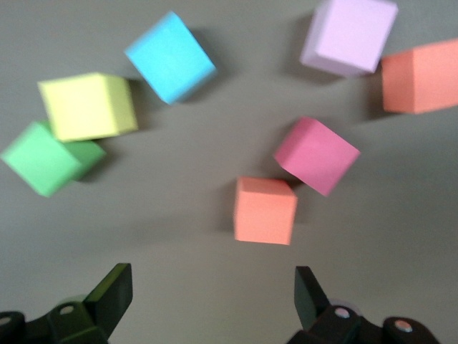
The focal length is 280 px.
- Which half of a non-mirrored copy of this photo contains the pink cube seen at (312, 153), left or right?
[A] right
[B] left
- [A]
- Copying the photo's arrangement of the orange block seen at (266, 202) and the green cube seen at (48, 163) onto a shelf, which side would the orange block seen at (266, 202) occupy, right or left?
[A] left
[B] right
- [B]
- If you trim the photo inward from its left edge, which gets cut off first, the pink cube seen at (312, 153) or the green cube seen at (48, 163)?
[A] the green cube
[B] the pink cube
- [A]
